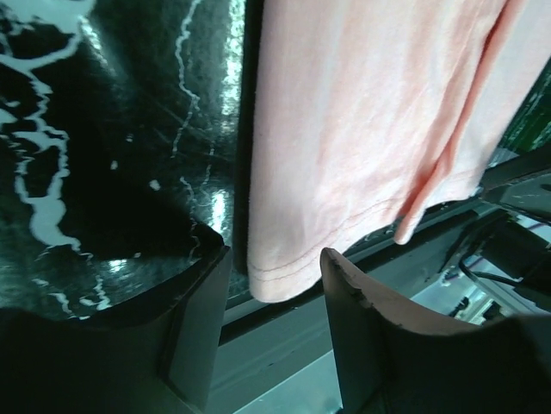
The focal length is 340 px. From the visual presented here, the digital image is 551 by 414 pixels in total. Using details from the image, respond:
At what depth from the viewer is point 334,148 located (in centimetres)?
14.6

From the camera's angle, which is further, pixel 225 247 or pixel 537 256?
pixel 537 256

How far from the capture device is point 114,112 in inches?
3.45

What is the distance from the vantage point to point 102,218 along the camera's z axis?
0.104 metres

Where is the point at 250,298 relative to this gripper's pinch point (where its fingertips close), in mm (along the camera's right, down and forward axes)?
(-13, 32, 45)

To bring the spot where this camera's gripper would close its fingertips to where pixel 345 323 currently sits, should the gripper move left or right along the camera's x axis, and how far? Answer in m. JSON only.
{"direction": "right", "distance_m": 0.022}

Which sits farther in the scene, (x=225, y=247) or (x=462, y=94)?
(x=462, y=94)

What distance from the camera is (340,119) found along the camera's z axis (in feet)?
0.449

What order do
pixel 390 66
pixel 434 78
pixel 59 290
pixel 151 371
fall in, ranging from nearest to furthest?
pixel 151 371, pixel 59 290, pixel 390 66, pixel 434 78

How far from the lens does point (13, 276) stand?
98 millimetres

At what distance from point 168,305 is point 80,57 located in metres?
0.061

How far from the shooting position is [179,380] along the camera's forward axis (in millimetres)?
79

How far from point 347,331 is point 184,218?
69mm

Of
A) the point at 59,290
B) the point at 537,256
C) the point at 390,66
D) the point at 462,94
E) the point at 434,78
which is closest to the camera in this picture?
the point at 59,290

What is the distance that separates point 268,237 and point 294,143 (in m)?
0.044

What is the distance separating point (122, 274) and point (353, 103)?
11.1cm

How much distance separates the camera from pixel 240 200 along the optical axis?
0.138m

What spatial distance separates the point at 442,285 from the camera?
1.695ft

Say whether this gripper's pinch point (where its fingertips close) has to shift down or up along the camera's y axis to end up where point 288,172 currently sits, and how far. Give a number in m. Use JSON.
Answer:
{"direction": "up", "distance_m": 0.034}

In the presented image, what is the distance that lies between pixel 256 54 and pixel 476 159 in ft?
0.686

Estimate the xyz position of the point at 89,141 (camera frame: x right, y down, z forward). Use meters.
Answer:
(-0.050, -0.018, 0.089)

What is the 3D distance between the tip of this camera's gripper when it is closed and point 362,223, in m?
0.074

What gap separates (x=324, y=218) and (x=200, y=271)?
80 mm

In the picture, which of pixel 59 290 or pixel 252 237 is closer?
pixel 59 290

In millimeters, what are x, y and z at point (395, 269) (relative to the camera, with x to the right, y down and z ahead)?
(114, 57, 322)

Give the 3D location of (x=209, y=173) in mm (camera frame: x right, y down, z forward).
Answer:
(-24, -13, 119)

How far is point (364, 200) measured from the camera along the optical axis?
187 mm
